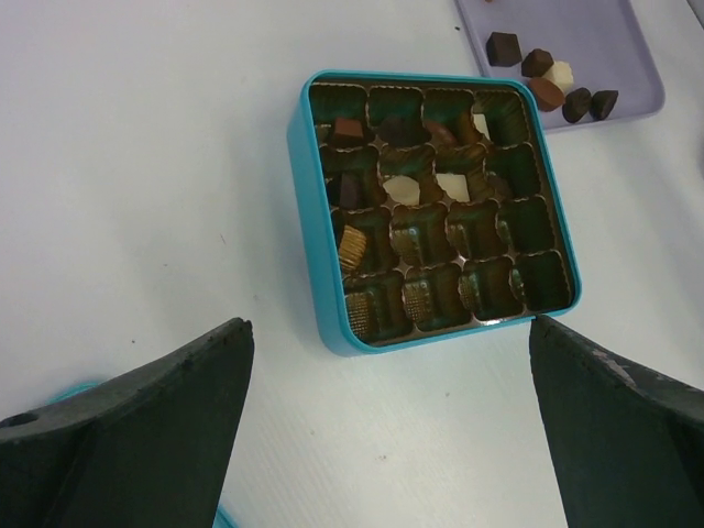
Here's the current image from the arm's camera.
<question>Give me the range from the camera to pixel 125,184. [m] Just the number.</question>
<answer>0.312</answer>
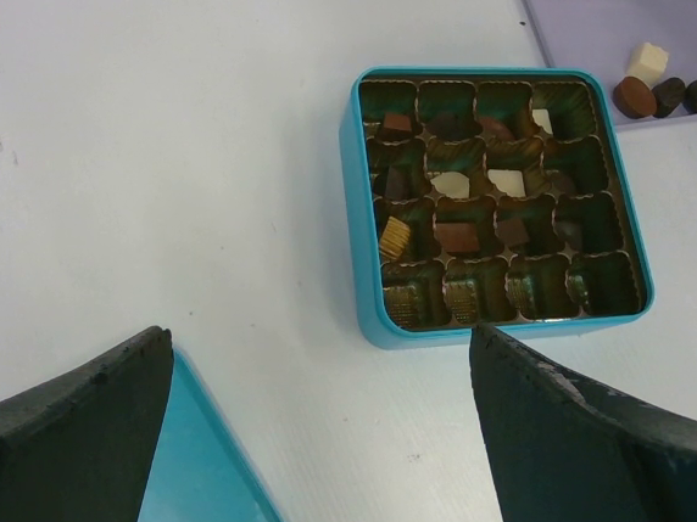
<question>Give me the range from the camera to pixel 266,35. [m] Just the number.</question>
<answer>0.415</answer>
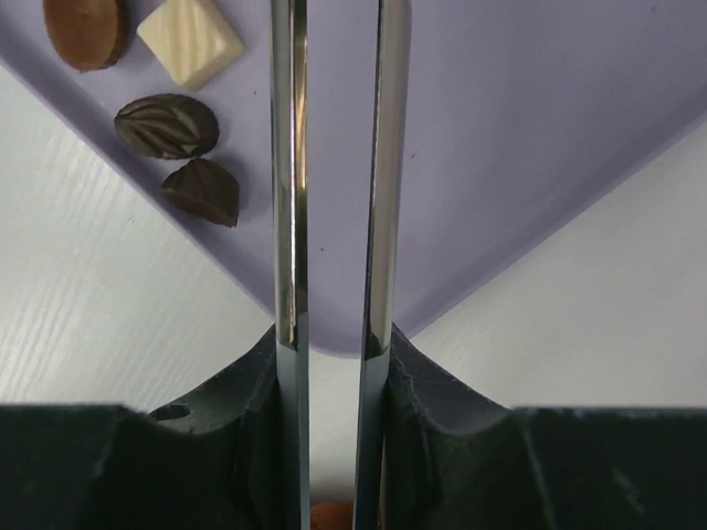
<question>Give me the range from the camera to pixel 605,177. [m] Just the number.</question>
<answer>0.177</answer>
